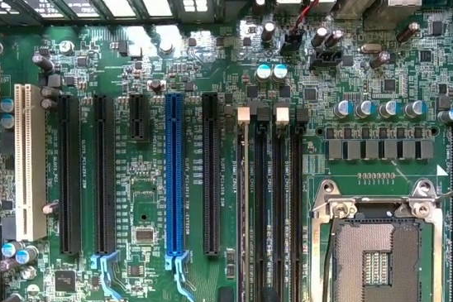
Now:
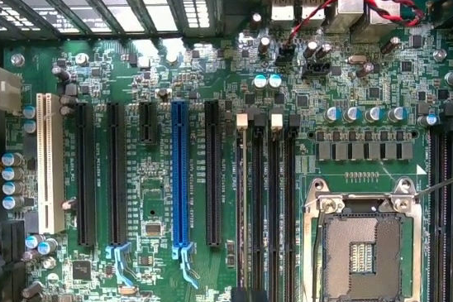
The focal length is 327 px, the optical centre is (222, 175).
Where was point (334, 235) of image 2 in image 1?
[345, 243]
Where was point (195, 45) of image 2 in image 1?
[192, 33]
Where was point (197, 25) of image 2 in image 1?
[194, 8]
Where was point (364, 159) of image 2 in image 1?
[379, 158]
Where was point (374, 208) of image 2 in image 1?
[389, 213]
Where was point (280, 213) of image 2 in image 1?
[286, 218]
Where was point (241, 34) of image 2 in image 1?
[243, 21]
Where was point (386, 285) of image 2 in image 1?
[403, 299]
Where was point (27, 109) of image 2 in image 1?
[5, 102]
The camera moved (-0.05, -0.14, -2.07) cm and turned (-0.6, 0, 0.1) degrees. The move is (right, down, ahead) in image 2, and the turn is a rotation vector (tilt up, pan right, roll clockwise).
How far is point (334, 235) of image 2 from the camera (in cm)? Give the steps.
In image 1: (345, 243)
Lens distortion: small
Corrected for the turn = (345, 243) rotated by (0.6, 0, -0.1) degrees = (345, 239)
Disparity in x = 345 - 334 = 11 px
Pixels from centre = 345 - 222 = 123 px
Depth = (focal length × move right - pixels from centre × move ahead) / disparity = (327 × (-0.05) - 123 × (-2.07)) / 11 = (-16.35 - (-254.61)) / 11 = 238.26 / 11 = 21.7 cm
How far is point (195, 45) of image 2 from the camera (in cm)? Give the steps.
In image 1: (192, 33)
Lens distortion: small
Corrected for the turn = (192, 33) rotated by (0.6, 0, -0.1) degrees = (192, 29)
Disparity in y = 29 - 45 = -16 px
Pixels from centre = 29 - 175 = -146 px
Depth = (focal length × move down - pixels from centre × move ahead) / disparity = (327 × (-0.14) - (-146) × (-2.07)) / (-16) = (-45.78 - 302.22) / (-16) = -348 / (-16) = 21.8 cm
